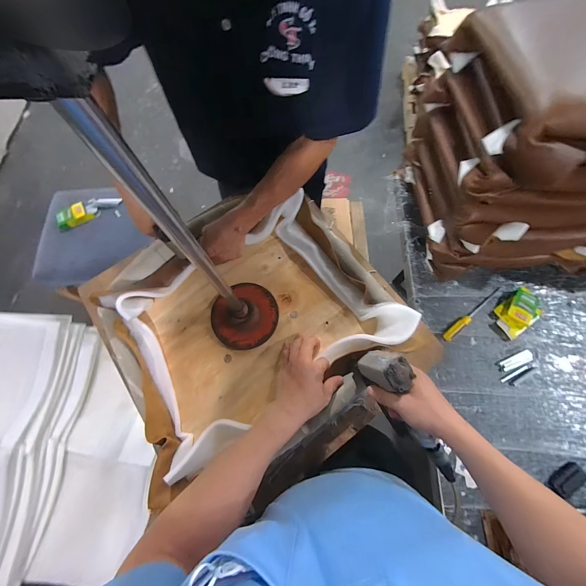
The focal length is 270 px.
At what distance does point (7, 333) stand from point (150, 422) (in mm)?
1287

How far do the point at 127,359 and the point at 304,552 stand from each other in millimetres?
485

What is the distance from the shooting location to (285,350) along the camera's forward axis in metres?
0.540

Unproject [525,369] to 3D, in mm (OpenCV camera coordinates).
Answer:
(749, 248, 861)

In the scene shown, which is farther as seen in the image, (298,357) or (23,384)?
(23,384)

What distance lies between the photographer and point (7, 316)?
1228 mm

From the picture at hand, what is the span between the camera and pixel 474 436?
14.41 inches

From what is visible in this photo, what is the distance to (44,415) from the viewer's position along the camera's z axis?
1.190 m

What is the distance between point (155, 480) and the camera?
44.3 cm

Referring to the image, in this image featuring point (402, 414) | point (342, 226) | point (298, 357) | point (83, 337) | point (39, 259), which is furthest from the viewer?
point (342, 226)

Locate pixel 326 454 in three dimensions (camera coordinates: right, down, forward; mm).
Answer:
(69, 331, 547)

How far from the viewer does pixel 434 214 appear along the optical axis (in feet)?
2.852

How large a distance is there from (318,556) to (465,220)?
29.97 inches

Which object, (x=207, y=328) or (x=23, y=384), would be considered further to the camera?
(x=23, y=384)

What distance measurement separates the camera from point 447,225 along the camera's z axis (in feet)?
2.616

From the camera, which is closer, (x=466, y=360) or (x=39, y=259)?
(x=466, y=360)

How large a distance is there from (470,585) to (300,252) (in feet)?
1.776

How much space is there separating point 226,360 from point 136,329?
0.674ft

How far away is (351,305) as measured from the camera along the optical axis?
1.951 feet

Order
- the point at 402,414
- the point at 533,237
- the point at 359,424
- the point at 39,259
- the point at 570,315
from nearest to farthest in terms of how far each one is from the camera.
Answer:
the point at 402,414 → the point at 359,424 → the point at 533,237 → the point at 570,315 → the point at 39,259

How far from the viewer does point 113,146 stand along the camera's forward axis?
163 mm

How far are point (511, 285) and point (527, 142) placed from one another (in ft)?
2.010

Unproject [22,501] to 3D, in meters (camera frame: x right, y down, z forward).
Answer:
(-1.128, 0.872, 1.114)
